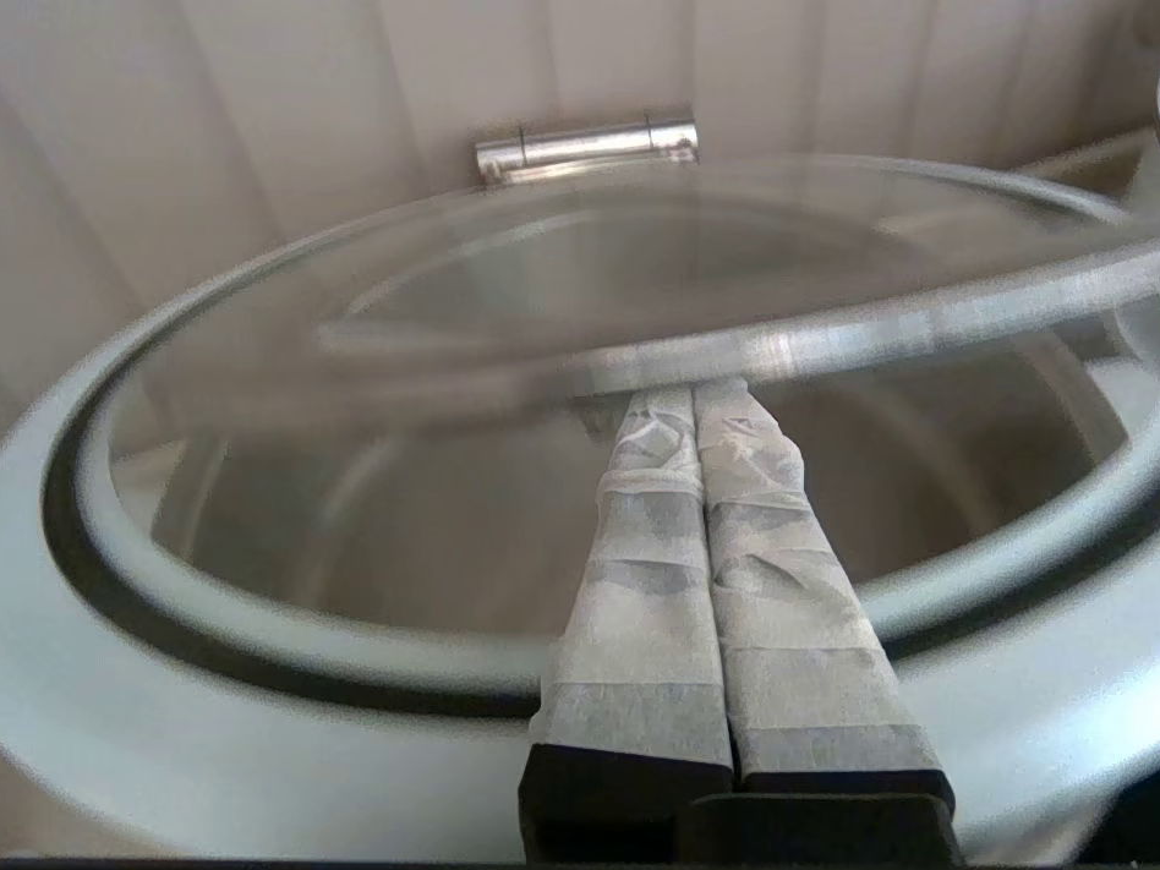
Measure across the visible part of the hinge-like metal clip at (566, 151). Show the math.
True span ≈ 12.6 cm
Opposite edges: (477, 163), (697, 134)
Span in the image = √((697 − 477)² + (163 − 134)²) = 222 px
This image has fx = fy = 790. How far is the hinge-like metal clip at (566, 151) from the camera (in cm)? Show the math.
Depth = focal length × true span / span in the image = 790 × 12.6 / 222 = 44.8 cm
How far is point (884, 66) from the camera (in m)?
0.487
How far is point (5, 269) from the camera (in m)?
0.367
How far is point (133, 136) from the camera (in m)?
0.359
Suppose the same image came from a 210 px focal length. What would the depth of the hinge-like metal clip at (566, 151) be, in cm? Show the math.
Depth = focal length × true span / span in the image = 210 × 12.6 / 222 = 11.9 cm
